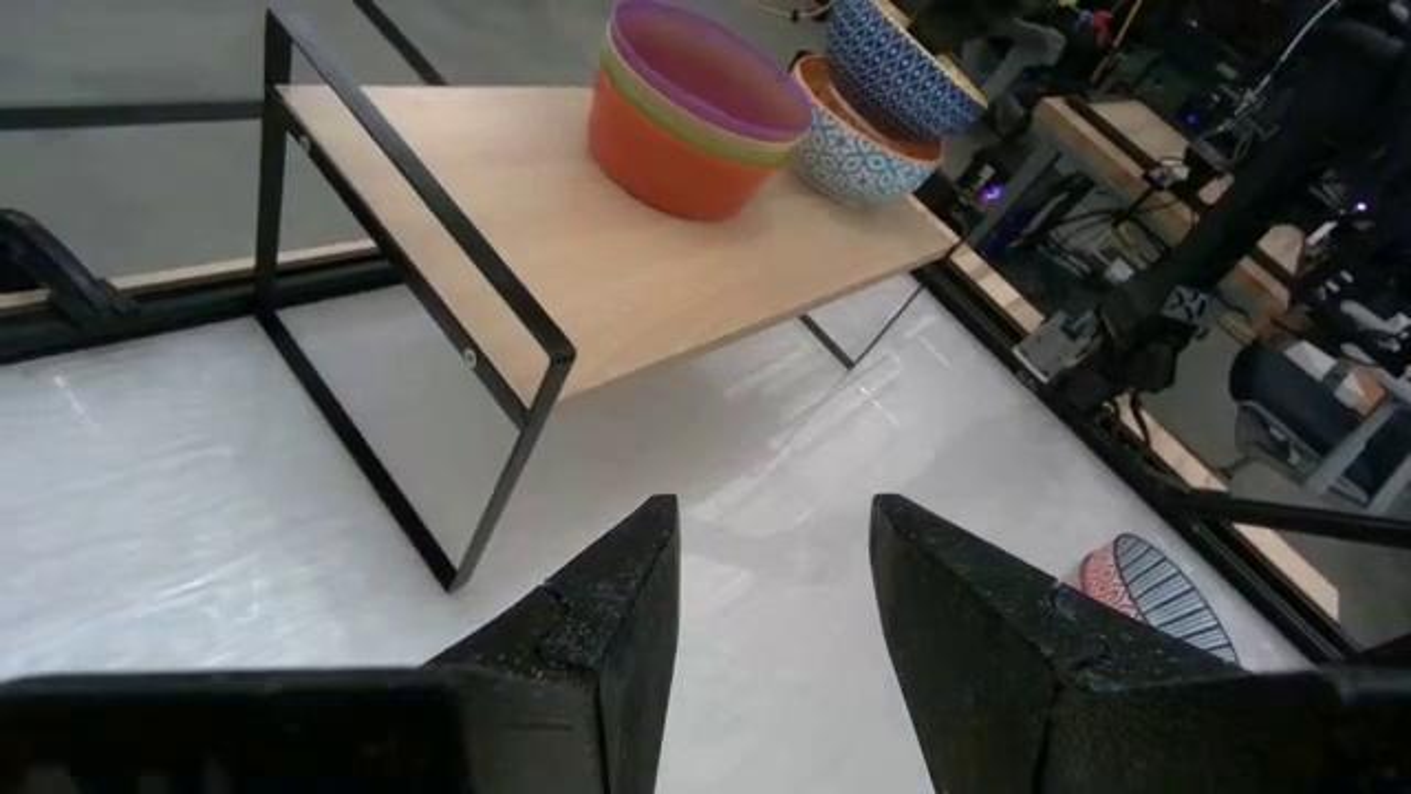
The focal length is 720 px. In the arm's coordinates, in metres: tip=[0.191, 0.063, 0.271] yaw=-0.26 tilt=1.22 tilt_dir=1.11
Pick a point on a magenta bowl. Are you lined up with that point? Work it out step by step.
Magenta bowl: at (708, 69)
Going straight down, the gripper lands: below the picture
Gap right in the picture ≈ 0.013 m
Gap up in the picture ≈ 0.360 m
Picture right, in the arm's axes = (cos(yaw), sin(yaw)) = (cos(-0.26), sin(-0.26)) = (0.966, -0.257)
Picture up, in the arm's axes = (-sin(yaw), cos(yaw)) = (0.257, 0.966)
Move = gap right × picture right + gap up × picture up = 0.013 × (0.966, -0.257) + 0.360 × (0.257, 0.966) = (0.105, 0.344) m
New position = tip + move = (0.191, 0.063) + (0.105, 0.344) = (0.296, 0.407) m
Length of the move = √(0.105² + 0.344²) = 0.360 m
Lined up (within 0.02 m)? 0.360 ≥ 0.02, so no
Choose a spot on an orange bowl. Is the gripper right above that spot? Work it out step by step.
Orange bowl: at (697, 186)
Going straight down, the gripper lands: below the picture
Gap right in the picture ≈ 0.024 m
Gap up in the picture ≈ 0.283 m
Picture right, in the arm's axes = (cos(yaw), sin(yaw)) = (cos(-0.26), sin(-0.26)) = (0.966, -0.257)
Picture up, in the arm's axes = (-sin(yaw), cos(yaw)) = (0.257, 0.966)
Move = gap right × picture right + gap up × picture up = 0.024 × (0.966, -0.257) + 0.283 × (0.257, 0.966) = (0.096, 0.267) m
New position = tip + move = (0.191, 0.063) + (0.096, 0.267) = (0.287, 0.330) m
Length of the move = √(0.096² + 0.267²) = 0.284 m
Lined up (within 0.02 m)? 0.284 ≥ 0.02, so no
